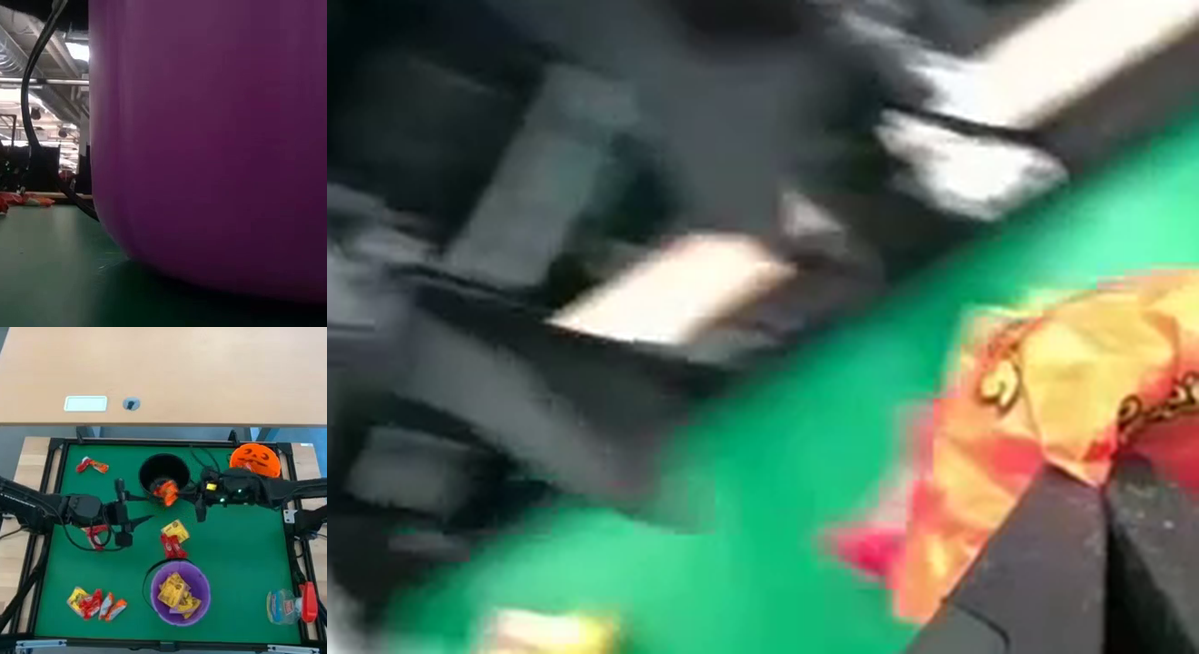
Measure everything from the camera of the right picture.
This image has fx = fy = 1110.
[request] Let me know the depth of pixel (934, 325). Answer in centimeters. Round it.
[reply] 57 cm
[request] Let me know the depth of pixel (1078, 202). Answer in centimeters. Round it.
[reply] 58 cm
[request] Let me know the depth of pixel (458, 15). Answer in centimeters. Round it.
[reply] 22 cm
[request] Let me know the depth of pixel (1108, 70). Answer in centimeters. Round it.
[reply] 62 cm
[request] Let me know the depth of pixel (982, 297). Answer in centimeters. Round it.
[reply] 57 cm
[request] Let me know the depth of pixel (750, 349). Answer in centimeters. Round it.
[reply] 62 cm
